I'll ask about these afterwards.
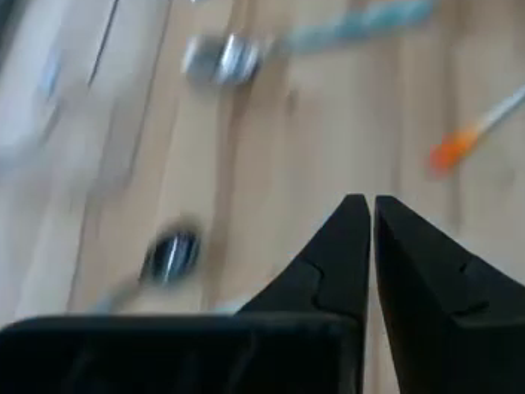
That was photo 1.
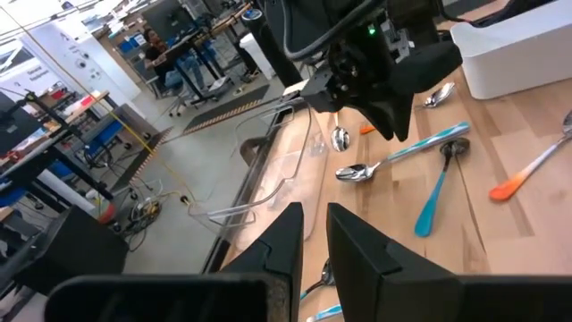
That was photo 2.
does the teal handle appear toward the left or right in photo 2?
right
